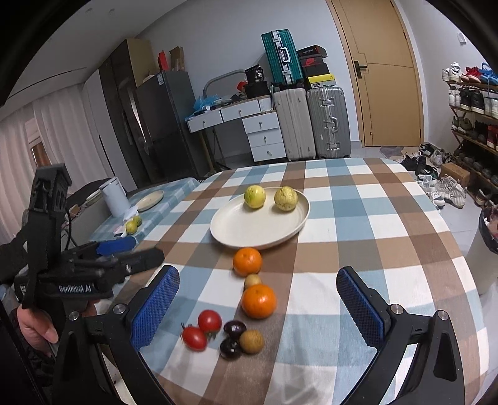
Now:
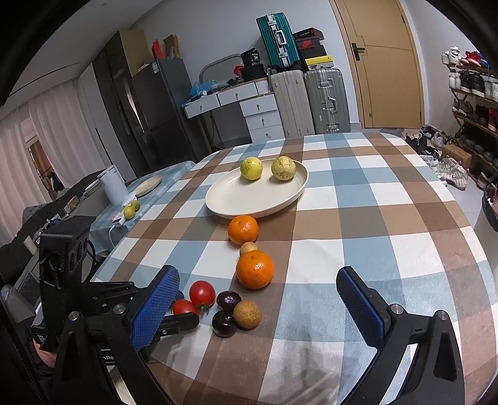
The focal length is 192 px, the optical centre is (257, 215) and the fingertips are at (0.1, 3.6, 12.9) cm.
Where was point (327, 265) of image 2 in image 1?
[326, 297]
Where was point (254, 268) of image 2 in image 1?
[259, 302]
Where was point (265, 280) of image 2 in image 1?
[268, 311]
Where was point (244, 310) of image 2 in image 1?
[249, 338]
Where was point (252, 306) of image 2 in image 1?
[257, 335]
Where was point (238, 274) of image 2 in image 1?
[243, 304]
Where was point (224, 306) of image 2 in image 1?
[230, 333]
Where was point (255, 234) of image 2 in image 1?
[258, 267]
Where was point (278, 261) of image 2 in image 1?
[279, 293]
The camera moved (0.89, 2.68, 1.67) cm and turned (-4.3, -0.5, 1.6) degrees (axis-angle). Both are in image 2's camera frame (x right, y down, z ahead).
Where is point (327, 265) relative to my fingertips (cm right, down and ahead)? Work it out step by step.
Match in image 1: (326, 297)
Lens distortion: too large to triangulate
Depth by eye ≈ 19.9 cm
Right of the camera ≈ 7.8 cm
Down from the camera ≈ 5.6 cm
Offset = (right, down, depth) − fingertips = (7.8, 5.6, 19.9) − (0.1, 3.6, 12.9) = (7.7, 2.0, 7.0) cm
If I closed now, would that point be between the fingertips? no
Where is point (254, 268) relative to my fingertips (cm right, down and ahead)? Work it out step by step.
Match in image 1: (259, 302)
Lens distortion: too large to triangulate
Depth by eye ≈ 18.3 cm
Right of the camera = (x − centre x) × depth / focal length = (254 − 257) × 18.3 / 192 = -0.3 cm
Down from the camera = (y − centre y) × depth / focal length = (268 − 215) × 18.3 / 192 = 5.1 cm
Offset = (right, down, depth) − fingertips = (-0.3, 5.1, 18.3) − (0.1, 3.6, 12.9) = (-0.4, 1.5, 5.4) cm
If I closed now, would that point be between the fingertips? no
